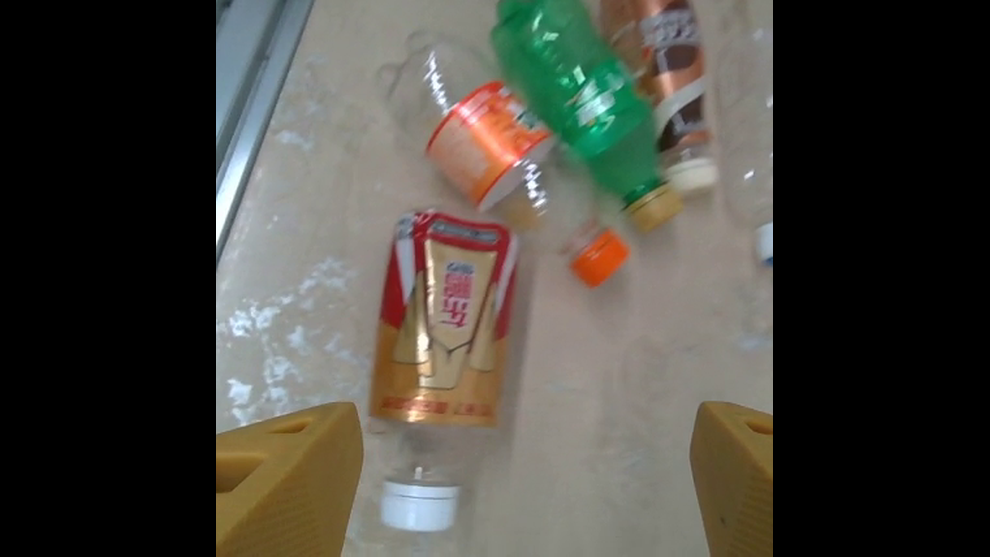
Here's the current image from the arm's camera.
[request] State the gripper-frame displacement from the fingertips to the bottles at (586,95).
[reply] 3.0 cm to the right; 1.8 cm up; 21.5 cm forward
